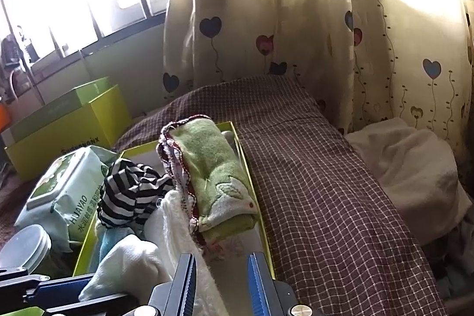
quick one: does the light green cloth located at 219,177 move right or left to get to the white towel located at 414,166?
right
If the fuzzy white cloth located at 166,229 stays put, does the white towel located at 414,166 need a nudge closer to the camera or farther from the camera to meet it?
closer
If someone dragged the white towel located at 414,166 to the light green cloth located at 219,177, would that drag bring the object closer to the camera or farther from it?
closer
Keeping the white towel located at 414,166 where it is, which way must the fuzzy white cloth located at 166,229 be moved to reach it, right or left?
right
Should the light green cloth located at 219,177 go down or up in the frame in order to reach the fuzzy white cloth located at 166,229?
down
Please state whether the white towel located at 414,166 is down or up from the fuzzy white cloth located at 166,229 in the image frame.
up
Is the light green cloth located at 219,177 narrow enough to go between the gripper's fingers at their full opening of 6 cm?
yes
